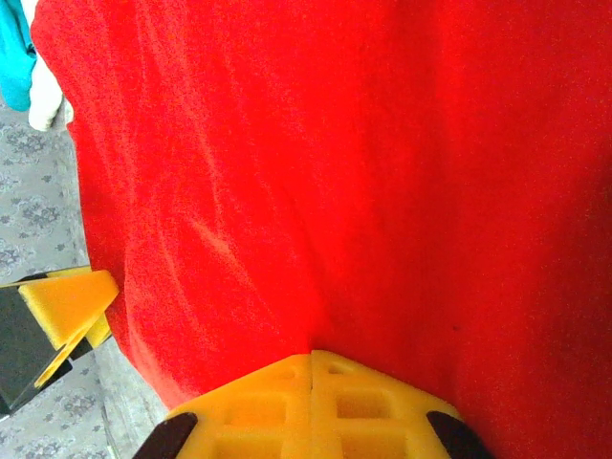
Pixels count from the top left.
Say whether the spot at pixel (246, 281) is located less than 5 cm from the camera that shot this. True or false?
False
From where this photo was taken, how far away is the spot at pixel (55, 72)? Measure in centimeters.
Around 19.3 cm
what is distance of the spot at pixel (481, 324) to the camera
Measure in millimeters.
Around 66 mm
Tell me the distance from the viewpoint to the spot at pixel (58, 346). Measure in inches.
Around 6.8 in
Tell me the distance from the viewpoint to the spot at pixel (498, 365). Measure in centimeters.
Around 6.4 cm
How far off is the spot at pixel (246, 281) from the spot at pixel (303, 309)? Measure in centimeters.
Around 2.2 cm
